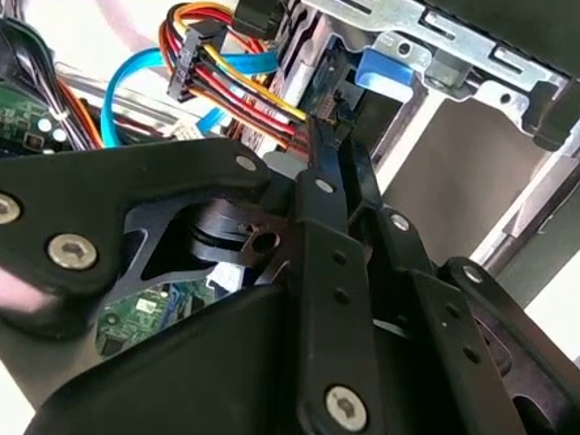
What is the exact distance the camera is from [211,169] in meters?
0.104

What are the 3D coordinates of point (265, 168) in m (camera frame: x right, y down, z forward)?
(-0.006, -0.011, 0.115)

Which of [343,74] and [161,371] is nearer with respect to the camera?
[161,371]

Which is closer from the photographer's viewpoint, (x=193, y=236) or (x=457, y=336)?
(x=457, y=336)

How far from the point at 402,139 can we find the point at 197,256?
3.35 inches

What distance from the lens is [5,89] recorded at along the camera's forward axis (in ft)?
0.966

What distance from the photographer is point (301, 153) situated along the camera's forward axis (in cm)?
14.6

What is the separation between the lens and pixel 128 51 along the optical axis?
299mm

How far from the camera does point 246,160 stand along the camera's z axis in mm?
114

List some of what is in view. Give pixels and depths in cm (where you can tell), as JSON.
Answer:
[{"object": "disk", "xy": [381, 76], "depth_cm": 14.5}, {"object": "coloured power cable", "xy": [225, 89]}]

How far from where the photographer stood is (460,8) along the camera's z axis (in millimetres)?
124

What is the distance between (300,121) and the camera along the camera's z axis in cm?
15.7

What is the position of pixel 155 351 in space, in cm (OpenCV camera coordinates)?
(-1.8, 1.8, 6.9)

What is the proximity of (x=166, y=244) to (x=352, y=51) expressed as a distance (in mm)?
80

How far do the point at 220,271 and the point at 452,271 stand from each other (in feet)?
0.173

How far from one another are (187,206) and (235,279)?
0.024 meters

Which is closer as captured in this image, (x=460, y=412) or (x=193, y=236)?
(x=460, y=412)

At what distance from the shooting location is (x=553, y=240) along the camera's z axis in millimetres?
166
